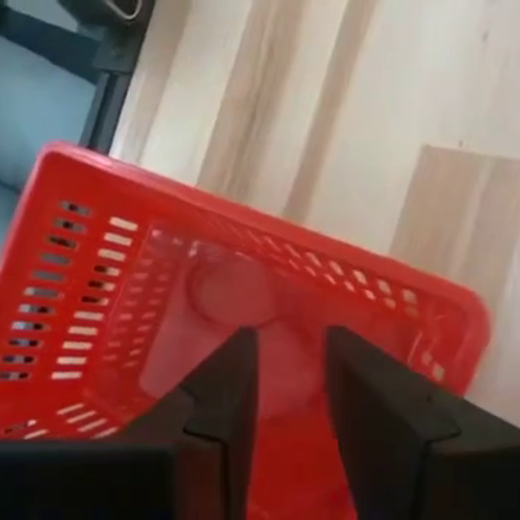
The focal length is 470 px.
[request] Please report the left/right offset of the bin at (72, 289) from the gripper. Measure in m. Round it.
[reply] 0.08 m to the left
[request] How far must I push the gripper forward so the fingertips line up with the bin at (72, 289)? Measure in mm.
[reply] 72 mm
